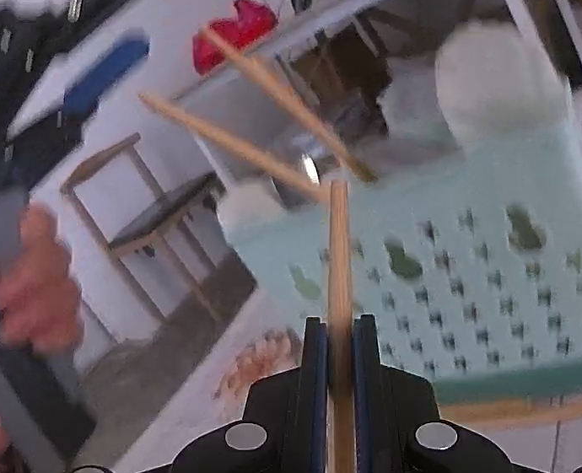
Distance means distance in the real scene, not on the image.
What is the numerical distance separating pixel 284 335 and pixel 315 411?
1.183ft

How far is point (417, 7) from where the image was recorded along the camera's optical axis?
2029 mm

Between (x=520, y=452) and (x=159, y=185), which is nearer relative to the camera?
(x=520, y=452)

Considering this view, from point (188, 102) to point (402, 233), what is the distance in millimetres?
1443

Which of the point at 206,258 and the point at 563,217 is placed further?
the point at 206,258

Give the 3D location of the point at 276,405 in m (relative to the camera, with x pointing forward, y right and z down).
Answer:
(0.094, -0.003, 0.032)

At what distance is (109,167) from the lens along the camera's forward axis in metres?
1.955

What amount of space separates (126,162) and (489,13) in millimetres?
1514

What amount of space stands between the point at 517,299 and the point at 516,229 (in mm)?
38

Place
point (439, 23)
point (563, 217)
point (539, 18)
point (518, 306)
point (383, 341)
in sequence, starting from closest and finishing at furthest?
point (563, 217), point (518, 306), point (383, 341), point (539, 18), point (439, 23)

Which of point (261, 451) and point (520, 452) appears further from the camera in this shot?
point (520, 452)

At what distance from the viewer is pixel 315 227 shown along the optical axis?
0.783ft

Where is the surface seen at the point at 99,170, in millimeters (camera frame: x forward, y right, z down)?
(1926, -753, -248)

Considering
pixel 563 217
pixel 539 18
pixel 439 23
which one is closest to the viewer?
pixel 563 217

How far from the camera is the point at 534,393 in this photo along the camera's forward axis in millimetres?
233

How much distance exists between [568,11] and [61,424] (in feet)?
5.024

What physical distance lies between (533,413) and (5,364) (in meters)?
0.245

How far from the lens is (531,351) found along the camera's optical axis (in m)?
0.224

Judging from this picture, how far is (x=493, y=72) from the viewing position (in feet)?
0.641

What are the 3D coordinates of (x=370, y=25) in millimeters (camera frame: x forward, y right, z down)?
(2192, 349, -955)

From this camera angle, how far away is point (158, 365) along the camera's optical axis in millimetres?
1719

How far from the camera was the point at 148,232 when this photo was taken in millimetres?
1651

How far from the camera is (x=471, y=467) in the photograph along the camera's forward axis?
0.072 meters
